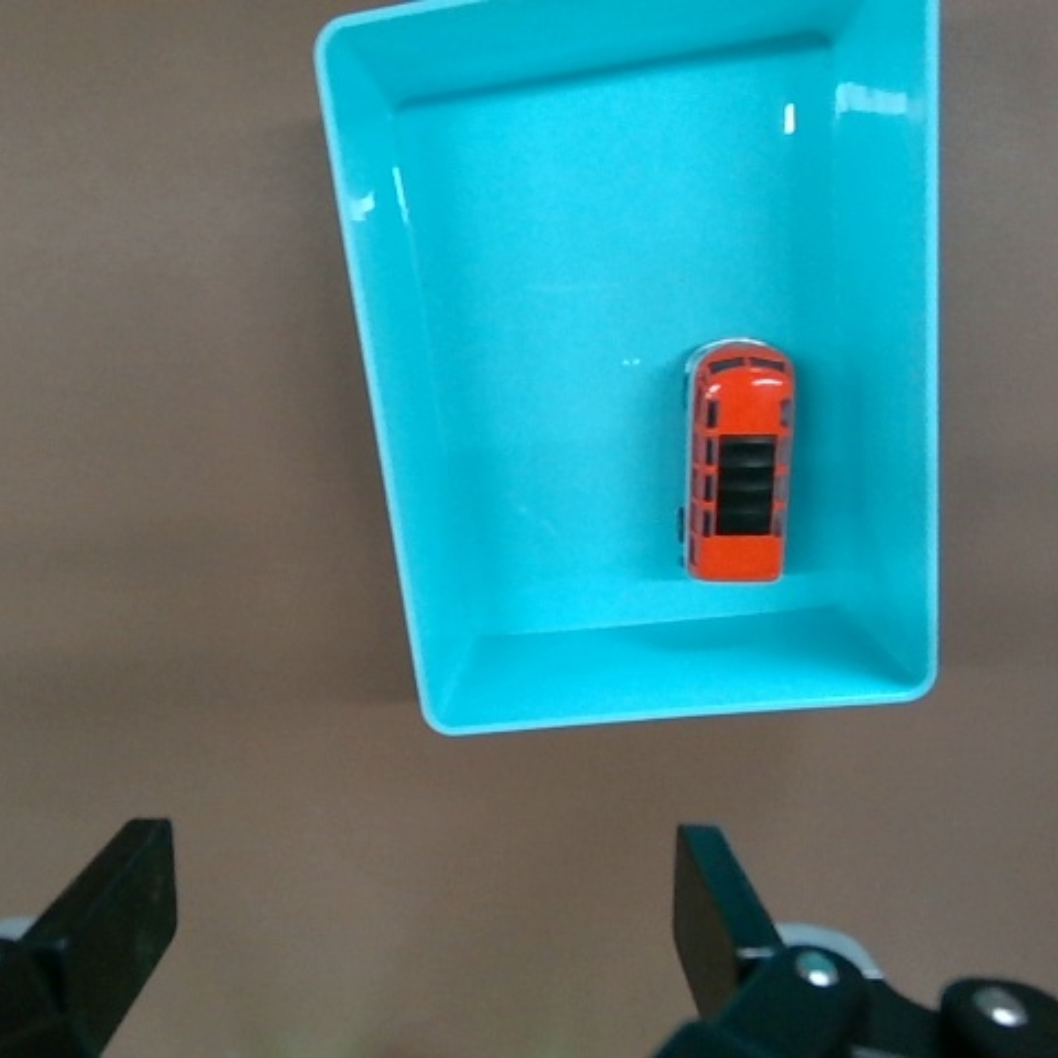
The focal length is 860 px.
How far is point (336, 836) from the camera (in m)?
0.56
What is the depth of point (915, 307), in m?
0.35
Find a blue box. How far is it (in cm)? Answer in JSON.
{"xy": [587, 188], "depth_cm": 44.1}
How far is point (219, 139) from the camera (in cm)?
45.2
